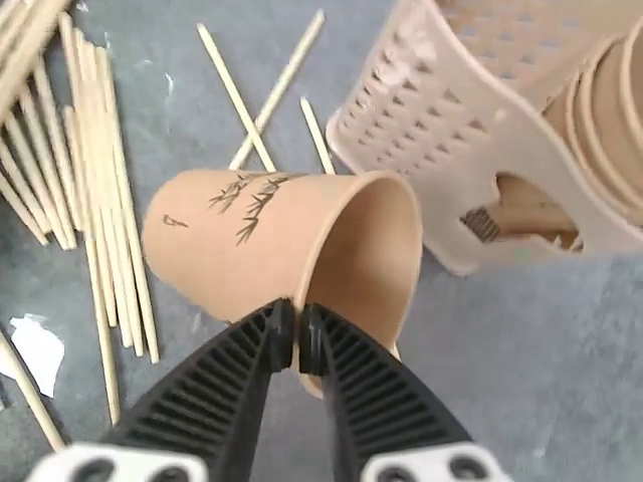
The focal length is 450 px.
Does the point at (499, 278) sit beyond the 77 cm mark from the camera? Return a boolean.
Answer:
false
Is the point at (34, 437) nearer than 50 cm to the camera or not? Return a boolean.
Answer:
true
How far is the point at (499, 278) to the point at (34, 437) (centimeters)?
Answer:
30.9 cm
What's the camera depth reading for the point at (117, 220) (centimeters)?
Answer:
27.3 cm
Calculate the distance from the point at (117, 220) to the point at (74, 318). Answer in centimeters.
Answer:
6.3 cm
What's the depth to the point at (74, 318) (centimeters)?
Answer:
26.8 cm
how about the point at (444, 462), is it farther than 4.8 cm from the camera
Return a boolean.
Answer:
true
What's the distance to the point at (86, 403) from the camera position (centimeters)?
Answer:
26.4 cm
